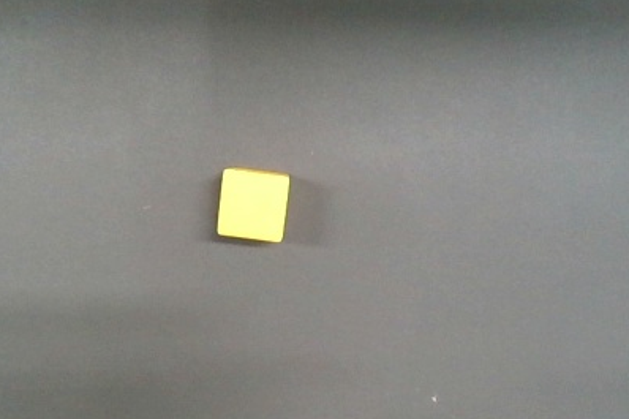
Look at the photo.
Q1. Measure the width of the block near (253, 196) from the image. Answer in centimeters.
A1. 4.9 cm

